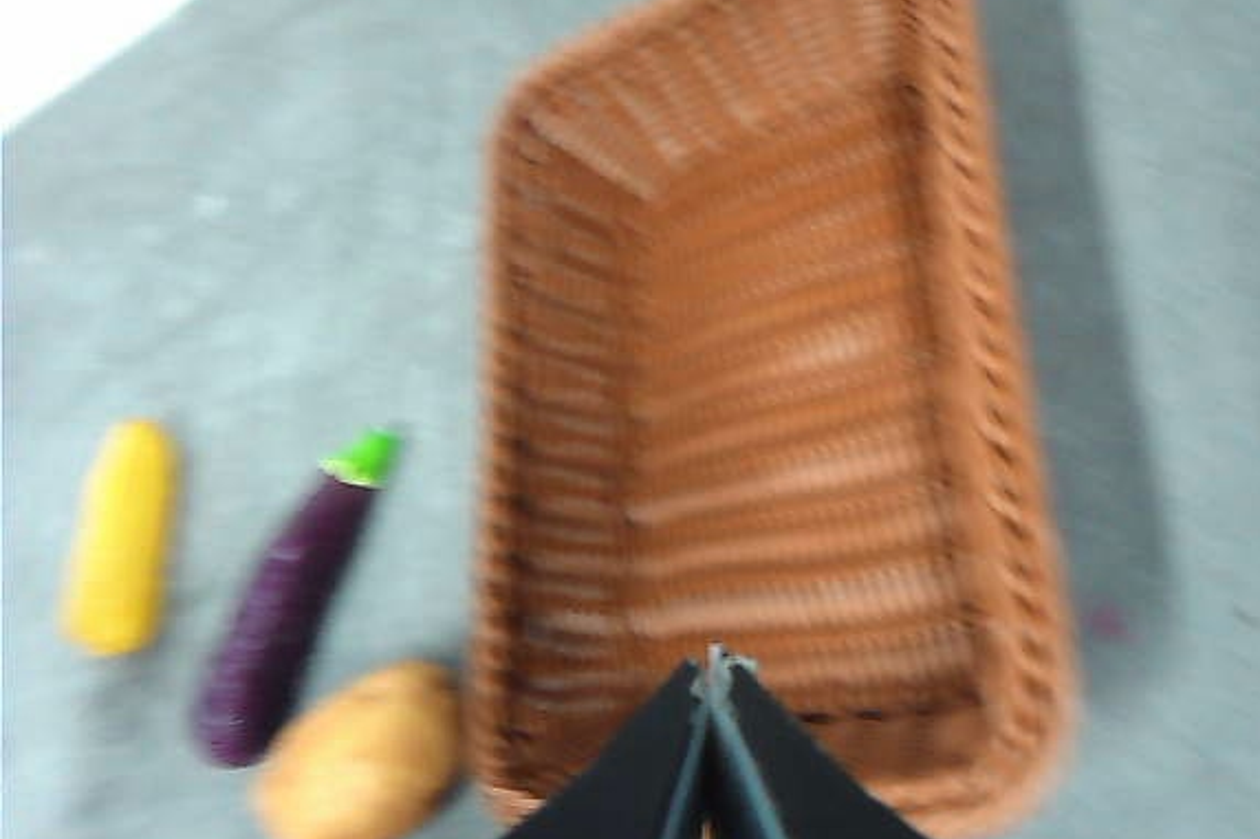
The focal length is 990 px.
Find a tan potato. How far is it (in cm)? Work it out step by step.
Pixel: (364, 767)
Opposite edges: (265, 825), (457, 713)
Size in pixels = √((457 - 265)² + (825 - 713)²) = 222 px
Real size ≈ 8.0 cm
Depth = focal length · real size / size in pixels = 990 · 8.0 / 222 = 35.7 cm
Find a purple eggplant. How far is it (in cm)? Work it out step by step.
Pixel: (247, 696)
Opposite edges: (218, 762), (359, 439)
Size in pixels = √((359 - 218)² + (762 - 439)²) = 352 px
Real size ≈ 15.6 cm
Depth = focal length · real size / size in pixels = 990 · 15.6 / 352 = 43.9 cm
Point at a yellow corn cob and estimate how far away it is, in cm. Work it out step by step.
Pixel: (128, 492)
Opposite edges: (105, 655), (138, 422)
Size in pixels = √((138 - 105)² + (655 - 422)²) = 235 px
Real size ≈ 12.7 cm
Depth = focal length · real size / size in pixels = 990 · 12.7 / 235 = 53.5 cm
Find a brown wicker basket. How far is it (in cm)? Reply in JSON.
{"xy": [761, 428], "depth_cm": 34.7}
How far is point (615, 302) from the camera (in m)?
0.378
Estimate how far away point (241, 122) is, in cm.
61.2
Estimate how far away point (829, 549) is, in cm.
32.3
